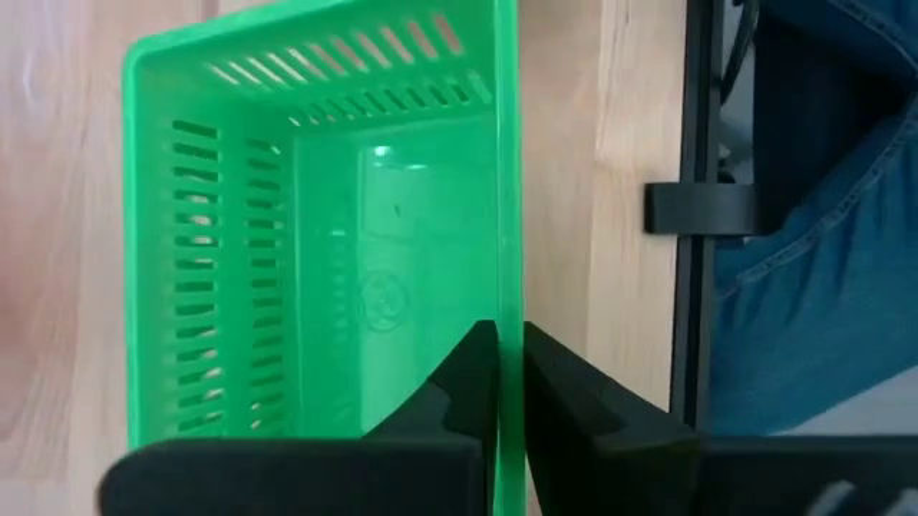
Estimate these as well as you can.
move to the green basket @ <323, 112> in tool frame - left 0.06 m, up 0.05 m and forward 0.08 m
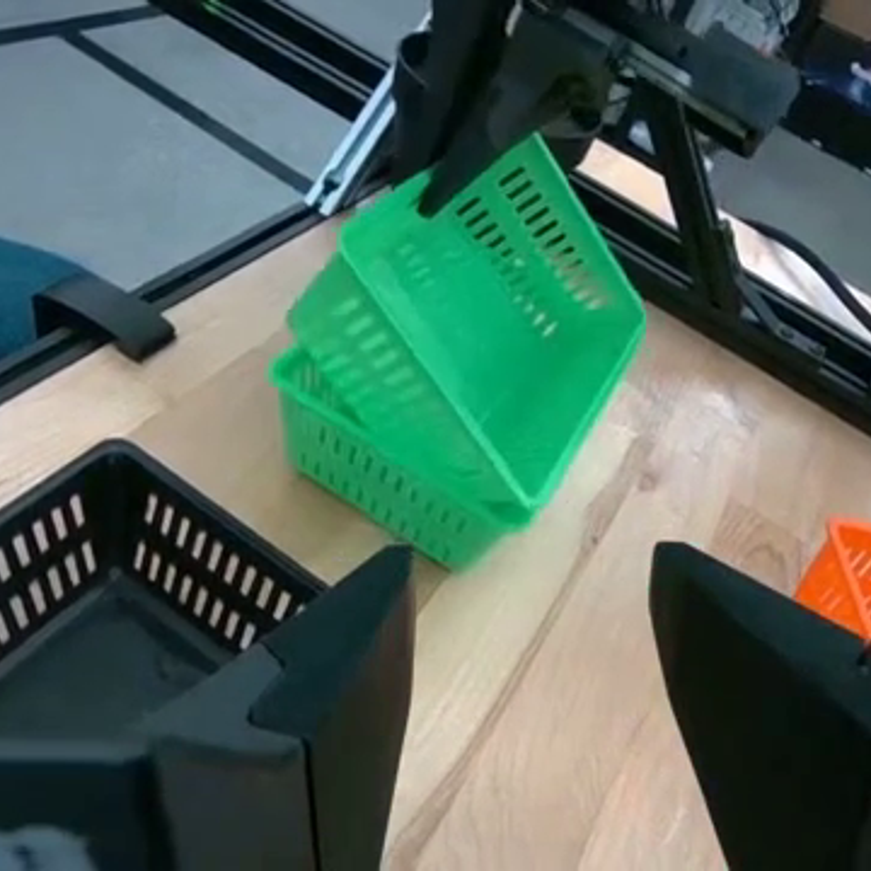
move to the black basket @ <95, 642> in tool frame - left 0.13 m, down 0.10 m and forward 0.12 m
